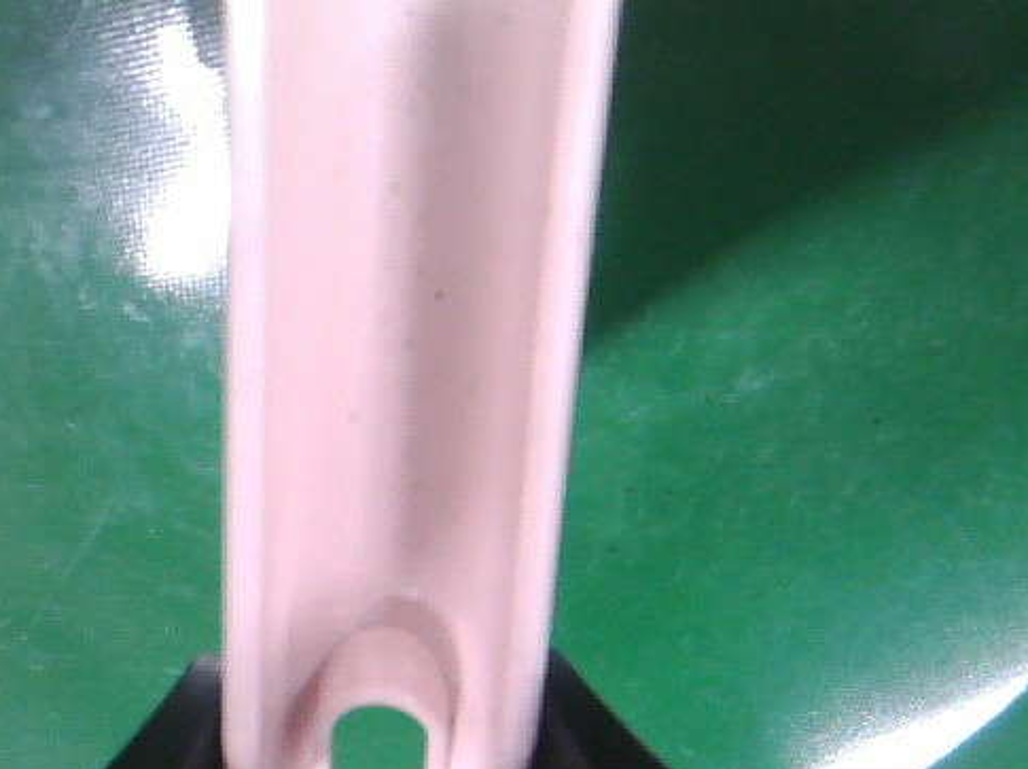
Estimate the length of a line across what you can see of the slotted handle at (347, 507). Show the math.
Real size ≈ 3.3 cm
Edges: (227, 507), (560, 509)
Size in the image = √((560 - 227)² + (509 - 507)²) = 333 px
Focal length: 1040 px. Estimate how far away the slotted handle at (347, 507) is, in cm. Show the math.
Distance from the camera = focal length × real size / size in the image = 1040 × 3.3 / 333 = 10.3 cm
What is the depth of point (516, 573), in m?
0.105
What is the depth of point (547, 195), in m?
0.101
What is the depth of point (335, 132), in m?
0.102
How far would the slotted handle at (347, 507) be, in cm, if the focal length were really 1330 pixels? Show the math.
Distance from the camera = focal length × real size / size in the image = 1330 × 3.3 / 333 = 13.2 cm
